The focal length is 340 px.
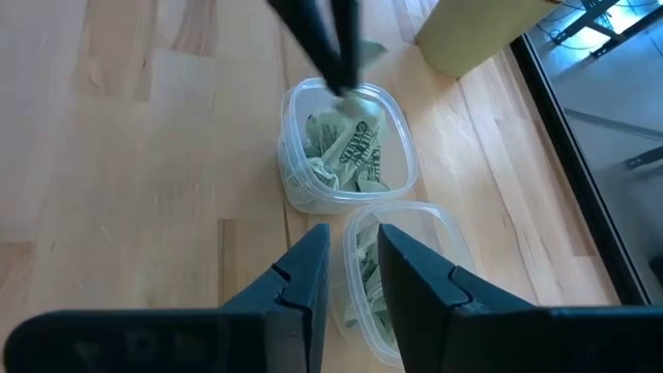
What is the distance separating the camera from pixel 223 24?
0.28 metres

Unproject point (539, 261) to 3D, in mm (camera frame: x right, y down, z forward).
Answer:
(201, 74, 321)

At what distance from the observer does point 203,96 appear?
0.789ft

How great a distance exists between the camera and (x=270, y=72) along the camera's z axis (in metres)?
0.28

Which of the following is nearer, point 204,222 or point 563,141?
point 204,222

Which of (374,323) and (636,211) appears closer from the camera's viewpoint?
(374,323)

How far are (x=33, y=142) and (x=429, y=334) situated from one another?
0.22 m

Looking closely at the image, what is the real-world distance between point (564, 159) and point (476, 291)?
429 mm

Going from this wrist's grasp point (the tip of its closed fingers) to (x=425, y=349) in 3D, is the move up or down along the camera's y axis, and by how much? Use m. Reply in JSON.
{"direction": "down", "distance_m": 0.017}

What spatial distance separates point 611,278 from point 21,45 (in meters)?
0.54

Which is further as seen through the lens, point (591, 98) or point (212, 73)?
point (591, 98)

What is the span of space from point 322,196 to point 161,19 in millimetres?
190

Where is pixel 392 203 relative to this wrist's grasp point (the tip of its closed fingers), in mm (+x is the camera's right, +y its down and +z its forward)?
(27, -7, 92)

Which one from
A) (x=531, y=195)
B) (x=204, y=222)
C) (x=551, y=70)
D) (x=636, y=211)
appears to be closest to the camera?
(x=204, y=222)

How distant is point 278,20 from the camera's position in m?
0.30

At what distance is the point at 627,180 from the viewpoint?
2227mm

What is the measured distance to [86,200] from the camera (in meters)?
0.18

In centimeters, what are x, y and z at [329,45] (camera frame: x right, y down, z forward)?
(0.0, -5.8, 14.1)

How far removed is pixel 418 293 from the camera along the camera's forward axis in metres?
0.08

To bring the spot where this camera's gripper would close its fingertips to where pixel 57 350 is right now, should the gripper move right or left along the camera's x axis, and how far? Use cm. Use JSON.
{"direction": "left", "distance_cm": 3.9}

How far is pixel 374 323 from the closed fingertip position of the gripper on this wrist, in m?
0.08

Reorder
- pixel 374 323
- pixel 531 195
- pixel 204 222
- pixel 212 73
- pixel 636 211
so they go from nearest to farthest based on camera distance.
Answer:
pixel 374 323 < pixel 204 222 < pixel 212 73 < pixel 531 195 < pixel 636 211

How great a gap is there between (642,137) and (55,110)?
3.54 metres

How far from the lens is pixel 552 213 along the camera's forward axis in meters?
0.36

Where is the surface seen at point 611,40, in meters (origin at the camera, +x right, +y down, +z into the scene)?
(2.433, -1.233, 2.881)

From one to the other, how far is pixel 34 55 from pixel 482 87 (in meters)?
0.41

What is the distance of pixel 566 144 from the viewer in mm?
407
